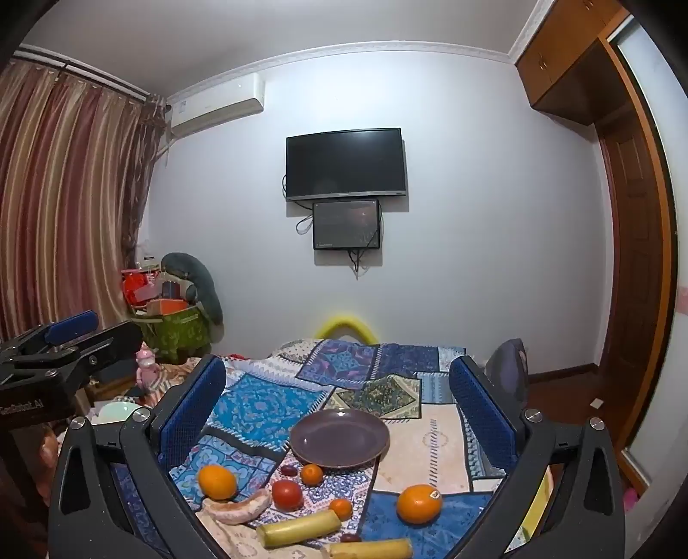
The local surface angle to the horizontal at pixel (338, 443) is 3 deg.
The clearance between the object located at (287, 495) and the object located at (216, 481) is 0.06m.
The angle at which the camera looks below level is 8 deg.
